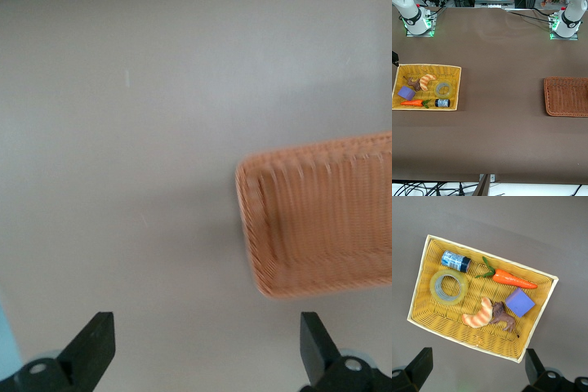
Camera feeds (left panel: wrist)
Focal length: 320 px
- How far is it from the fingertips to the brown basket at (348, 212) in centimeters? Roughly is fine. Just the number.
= 44
